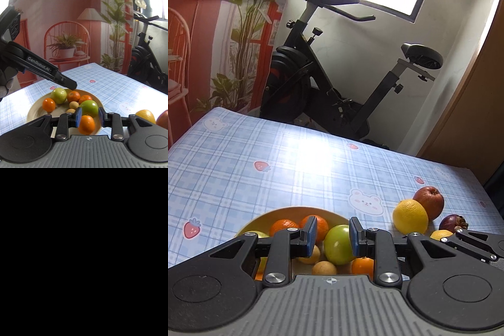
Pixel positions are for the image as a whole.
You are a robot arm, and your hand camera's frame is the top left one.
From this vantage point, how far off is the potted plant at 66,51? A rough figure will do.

768 mm

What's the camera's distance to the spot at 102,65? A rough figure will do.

930 mm

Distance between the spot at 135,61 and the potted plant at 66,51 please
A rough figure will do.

777 mm

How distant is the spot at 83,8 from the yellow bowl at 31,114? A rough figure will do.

815 mm

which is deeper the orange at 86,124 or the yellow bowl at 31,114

The yellow bowl

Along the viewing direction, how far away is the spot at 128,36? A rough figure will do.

842 mm

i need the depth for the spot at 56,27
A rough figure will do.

648 mm

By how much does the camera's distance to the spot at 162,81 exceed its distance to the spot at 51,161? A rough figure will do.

578 mm

